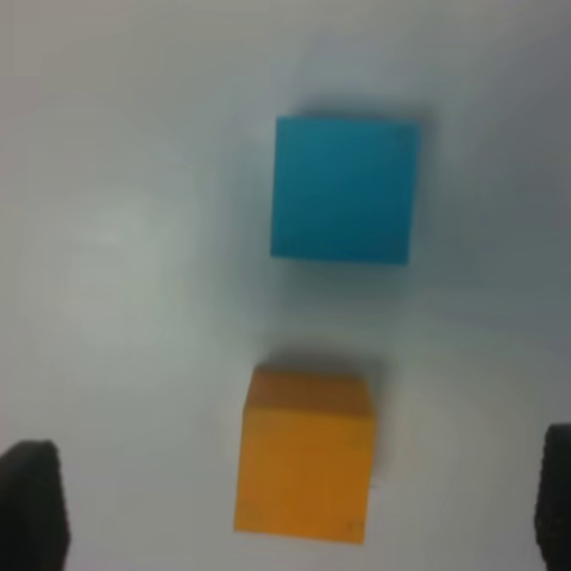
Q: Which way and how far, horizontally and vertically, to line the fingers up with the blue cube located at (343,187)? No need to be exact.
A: Shift 20 mm to the right and 23 mm up.
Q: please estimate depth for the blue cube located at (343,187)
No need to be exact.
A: The depth is 194 mm.
